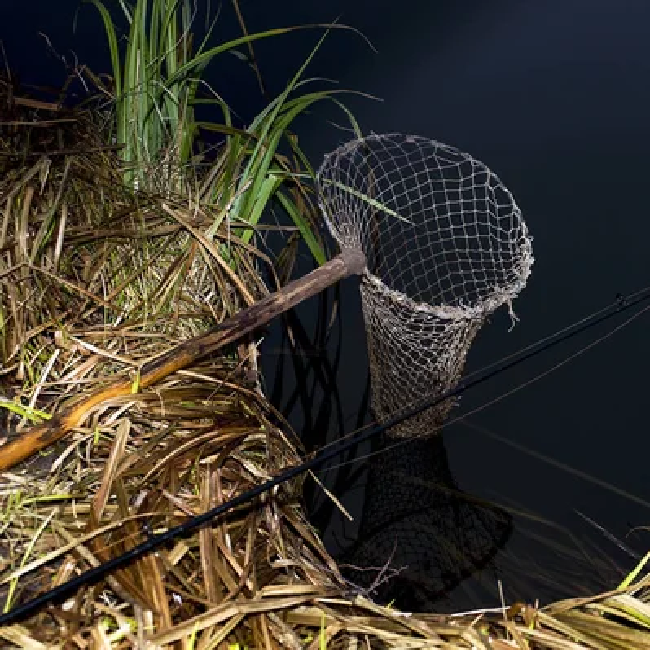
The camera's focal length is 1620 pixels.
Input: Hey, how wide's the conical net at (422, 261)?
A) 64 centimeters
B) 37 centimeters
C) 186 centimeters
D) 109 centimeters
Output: B) 37 centimeters
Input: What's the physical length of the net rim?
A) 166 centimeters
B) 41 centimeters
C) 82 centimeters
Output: B) 41 centimeters
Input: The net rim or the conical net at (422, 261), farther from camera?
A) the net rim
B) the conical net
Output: B) the conical net
